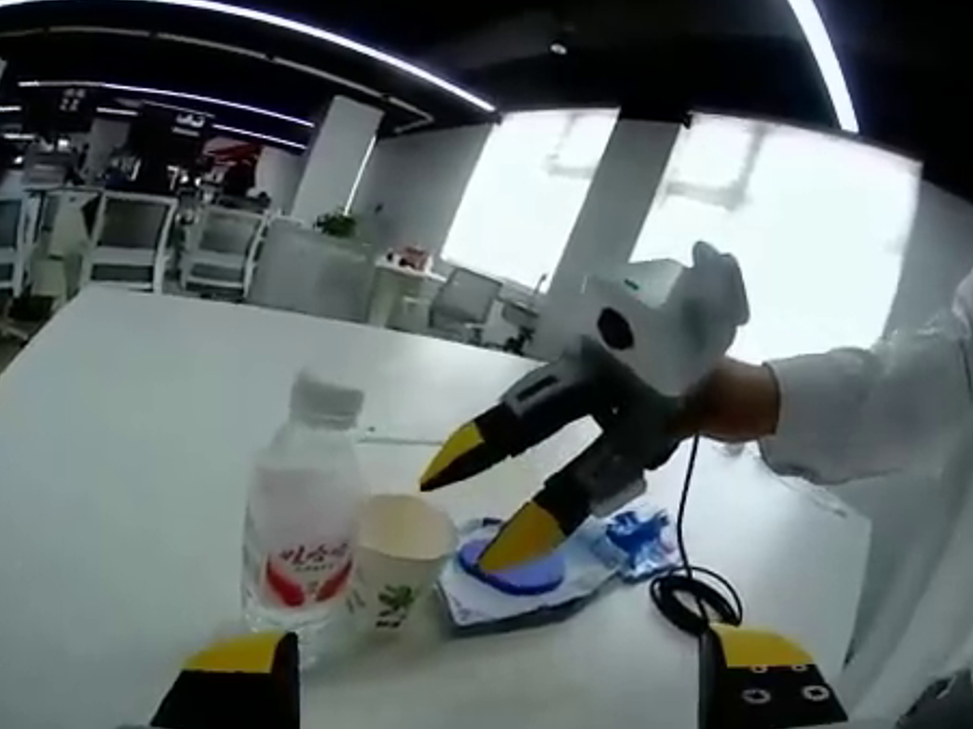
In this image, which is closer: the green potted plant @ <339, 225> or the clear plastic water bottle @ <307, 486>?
the clear plastic water bottle
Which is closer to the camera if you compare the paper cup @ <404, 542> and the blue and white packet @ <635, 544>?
the paper cup
